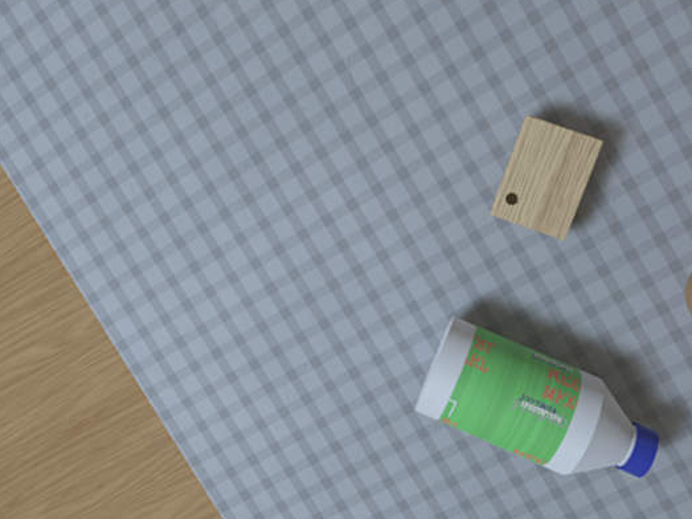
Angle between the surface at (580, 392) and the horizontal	52 deg
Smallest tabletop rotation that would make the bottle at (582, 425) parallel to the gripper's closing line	20 deg
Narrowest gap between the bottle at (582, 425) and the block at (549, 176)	2.6 inches
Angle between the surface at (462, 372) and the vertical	71 deg
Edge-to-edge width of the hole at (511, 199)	0.3 inches
